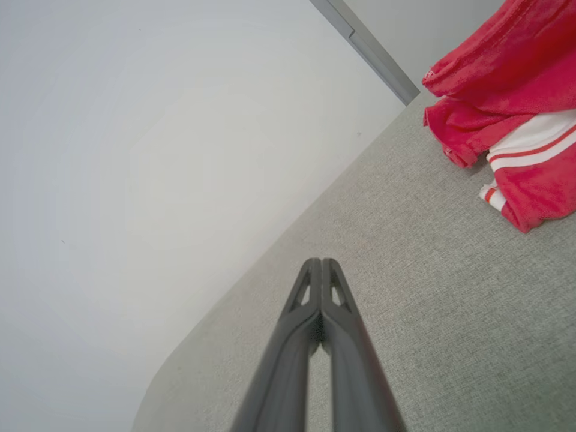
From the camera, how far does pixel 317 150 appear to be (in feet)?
2.092

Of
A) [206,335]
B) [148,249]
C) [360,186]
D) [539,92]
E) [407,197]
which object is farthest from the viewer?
[148,249]

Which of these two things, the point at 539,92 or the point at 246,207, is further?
the point at 246,207

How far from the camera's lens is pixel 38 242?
613 mm

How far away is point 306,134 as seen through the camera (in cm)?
61.8

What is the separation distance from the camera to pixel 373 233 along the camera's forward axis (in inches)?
10.45

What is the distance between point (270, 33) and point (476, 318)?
1.787ft

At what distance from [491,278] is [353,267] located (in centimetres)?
11.9

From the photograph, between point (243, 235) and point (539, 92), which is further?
point (243, 235)

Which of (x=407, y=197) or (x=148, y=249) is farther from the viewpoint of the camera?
(x=148, y=249)

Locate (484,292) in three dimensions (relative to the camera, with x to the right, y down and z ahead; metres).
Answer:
(0.112, 0.044, 0.159)

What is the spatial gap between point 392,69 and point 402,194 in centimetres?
42.9

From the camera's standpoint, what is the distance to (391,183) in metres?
0.289

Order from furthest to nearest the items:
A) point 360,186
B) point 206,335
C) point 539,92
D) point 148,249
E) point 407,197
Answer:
point 148,249, point 206,335, point 360,186, point 407,197, point 539,92

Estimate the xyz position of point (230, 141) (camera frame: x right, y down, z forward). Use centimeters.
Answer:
(-11.9, -15.4, 62.9)

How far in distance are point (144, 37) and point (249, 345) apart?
53.6 cm

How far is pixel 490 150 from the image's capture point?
0.183m

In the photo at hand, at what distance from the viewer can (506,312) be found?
0.474 ft

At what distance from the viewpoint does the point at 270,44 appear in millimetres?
531

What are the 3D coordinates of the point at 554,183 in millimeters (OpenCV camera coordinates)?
(143, -18, 144)

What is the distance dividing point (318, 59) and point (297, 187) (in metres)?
0.262

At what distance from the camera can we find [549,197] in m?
0.144

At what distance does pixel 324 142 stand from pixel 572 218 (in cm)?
51.8
